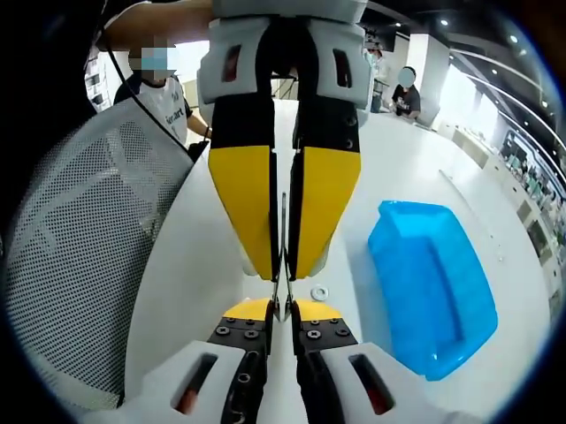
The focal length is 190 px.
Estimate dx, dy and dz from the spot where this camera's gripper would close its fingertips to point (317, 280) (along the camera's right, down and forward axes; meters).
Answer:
(0.025, -0.003, 0.036)

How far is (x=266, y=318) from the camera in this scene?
8.4 centimetres

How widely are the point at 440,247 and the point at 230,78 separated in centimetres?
26.6

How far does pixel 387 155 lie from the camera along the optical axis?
0.363 metres

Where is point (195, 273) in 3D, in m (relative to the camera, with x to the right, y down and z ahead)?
(-0.084, 0.054, 0.157)

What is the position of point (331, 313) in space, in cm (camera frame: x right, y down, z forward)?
(2.5, 5.2, 8.8)

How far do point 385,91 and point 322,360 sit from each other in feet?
8.695

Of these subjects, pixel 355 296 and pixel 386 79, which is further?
pixel 386 79

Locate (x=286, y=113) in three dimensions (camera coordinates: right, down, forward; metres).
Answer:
(0.004, -0.310, 0.507)

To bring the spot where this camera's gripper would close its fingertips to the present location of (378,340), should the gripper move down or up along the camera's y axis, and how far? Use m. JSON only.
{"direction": "down", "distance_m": 0.046}

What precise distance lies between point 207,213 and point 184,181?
4.19 inches

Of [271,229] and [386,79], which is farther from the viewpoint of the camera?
[386,79]

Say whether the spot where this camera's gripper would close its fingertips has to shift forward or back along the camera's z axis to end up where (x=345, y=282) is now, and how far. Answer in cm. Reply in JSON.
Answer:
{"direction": "forward", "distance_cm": 3.6}

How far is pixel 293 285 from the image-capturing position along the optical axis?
157 millimetres

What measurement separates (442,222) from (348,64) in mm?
219

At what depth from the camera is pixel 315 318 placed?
0.276ft

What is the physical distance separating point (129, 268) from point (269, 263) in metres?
0.204

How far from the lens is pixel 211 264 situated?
16.5cm

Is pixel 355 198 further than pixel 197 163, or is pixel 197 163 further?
pixel 197 163

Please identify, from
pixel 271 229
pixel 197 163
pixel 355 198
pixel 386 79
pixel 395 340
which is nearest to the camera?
pixel 271 229

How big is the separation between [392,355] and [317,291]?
0.096m

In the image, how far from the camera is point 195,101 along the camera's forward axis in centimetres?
309.4

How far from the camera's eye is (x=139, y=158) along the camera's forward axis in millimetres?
186

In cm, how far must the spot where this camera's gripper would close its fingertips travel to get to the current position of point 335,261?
7.1

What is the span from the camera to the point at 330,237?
0.061m

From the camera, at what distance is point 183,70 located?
2.762 meters

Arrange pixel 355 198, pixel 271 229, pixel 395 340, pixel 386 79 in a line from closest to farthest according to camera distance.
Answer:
pixel 271 229 < pixel 395 340 < pixel 355 198 < pixel 386 79
